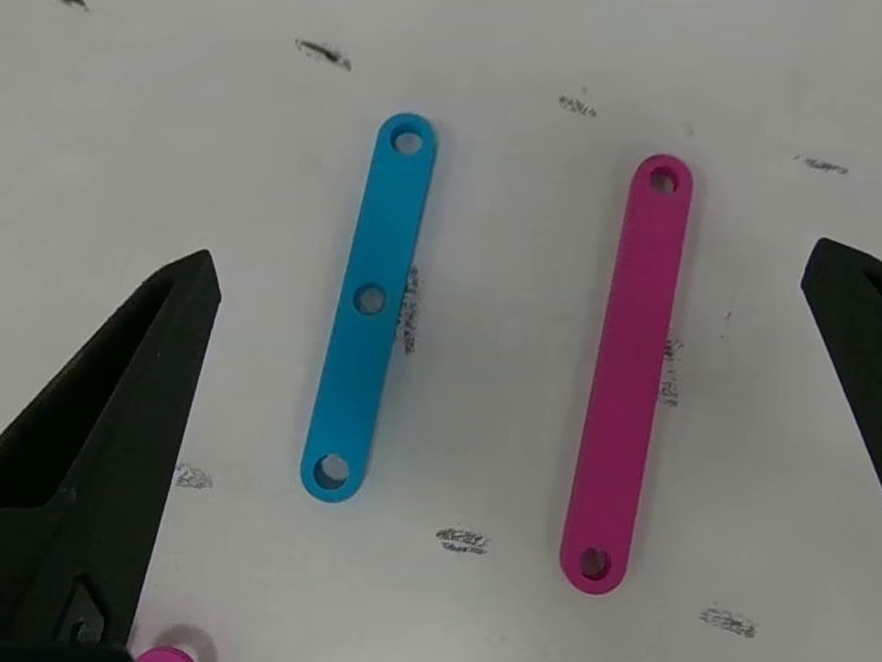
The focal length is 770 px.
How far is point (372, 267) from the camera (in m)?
0.23
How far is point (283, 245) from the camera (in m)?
0.24
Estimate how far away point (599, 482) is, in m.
0.21
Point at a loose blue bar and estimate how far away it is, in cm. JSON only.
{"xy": [369, 304], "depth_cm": 23.0}
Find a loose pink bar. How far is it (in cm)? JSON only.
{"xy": [630, 373], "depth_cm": 22.0}
